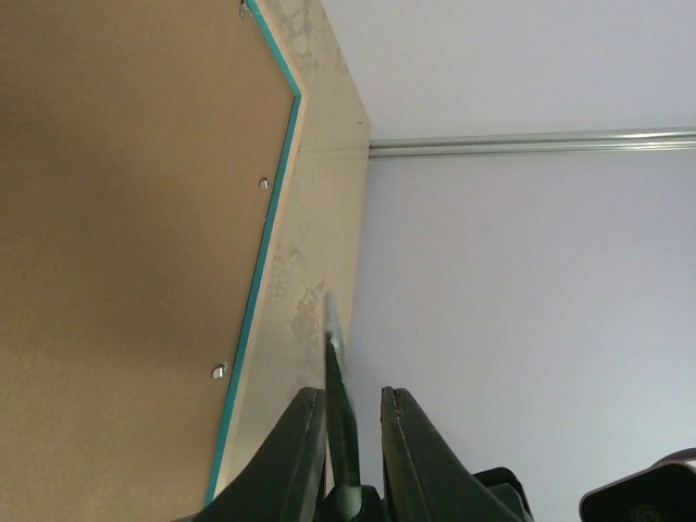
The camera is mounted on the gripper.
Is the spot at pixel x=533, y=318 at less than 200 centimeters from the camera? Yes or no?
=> Yes.
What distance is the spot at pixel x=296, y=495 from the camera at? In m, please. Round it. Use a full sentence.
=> The distance from the camera to the spot at pixel x=296, y=495 is 0.05 meters.
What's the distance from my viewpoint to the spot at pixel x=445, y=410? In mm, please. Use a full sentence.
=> From where the picture was taken, the spot at pixel x=445, y=410 is about 718 millimeters away.
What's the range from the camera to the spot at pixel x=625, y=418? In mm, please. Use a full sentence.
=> The camera sees the spot at pixel x=625, y=418 at a depth of 636 millimeters.
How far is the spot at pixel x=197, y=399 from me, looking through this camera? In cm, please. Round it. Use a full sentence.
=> The estimated depth of the spot at pixel x=197, y=399 from the camera is 32 centimeters.
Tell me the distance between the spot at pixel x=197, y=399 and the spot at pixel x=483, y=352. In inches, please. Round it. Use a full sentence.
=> The real-world distance between the spot at pixel x=197, y=399 and the spot at pixel x=483, y=352 is approximately 21 inches.
